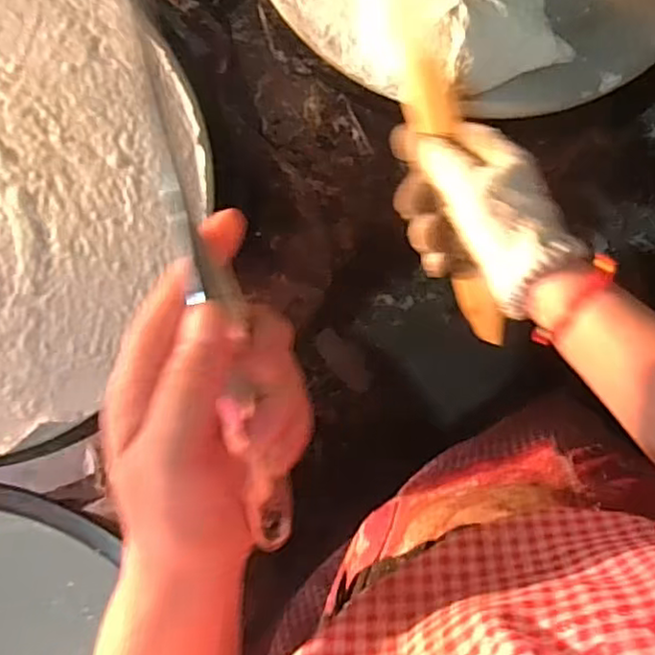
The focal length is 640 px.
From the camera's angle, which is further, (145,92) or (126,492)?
(145,92)

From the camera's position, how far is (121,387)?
289 millimetres

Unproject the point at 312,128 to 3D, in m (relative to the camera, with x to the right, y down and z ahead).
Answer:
(-0.014, -0.309, 1.004)

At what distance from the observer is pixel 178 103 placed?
0.504 metres

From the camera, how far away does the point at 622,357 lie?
341 millimetres

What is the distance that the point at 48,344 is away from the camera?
52.6 cm

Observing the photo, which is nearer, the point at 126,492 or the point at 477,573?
the point at 126,492

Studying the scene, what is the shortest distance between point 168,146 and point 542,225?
0.290 meters

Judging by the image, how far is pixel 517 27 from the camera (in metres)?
0.443

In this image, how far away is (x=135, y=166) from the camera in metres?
0.511

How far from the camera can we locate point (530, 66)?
0.449 m

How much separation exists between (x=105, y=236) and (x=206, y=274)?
0.254 meters

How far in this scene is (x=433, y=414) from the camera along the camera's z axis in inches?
54.78

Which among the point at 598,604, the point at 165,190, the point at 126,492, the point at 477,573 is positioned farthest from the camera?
the point at 165,190

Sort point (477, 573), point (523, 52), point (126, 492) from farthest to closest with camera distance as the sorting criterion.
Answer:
point (523, 52) > point (477, 573) > point (126, 492)

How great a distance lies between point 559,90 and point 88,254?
0.368m

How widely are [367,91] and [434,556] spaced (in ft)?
1.112

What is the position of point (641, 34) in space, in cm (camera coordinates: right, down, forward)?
(23.6, -22.3, 43.6)

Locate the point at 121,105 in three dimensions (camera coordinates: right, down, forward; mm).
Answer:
(-144, -167, 514)

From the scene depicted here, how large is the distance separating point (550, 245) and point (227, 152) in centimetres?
36.6

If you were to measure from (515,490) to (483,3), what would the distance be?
34.7cm

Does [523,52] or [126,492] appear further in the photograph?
[523,52]

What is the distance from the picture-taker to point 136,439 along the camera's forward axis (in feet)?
0.919
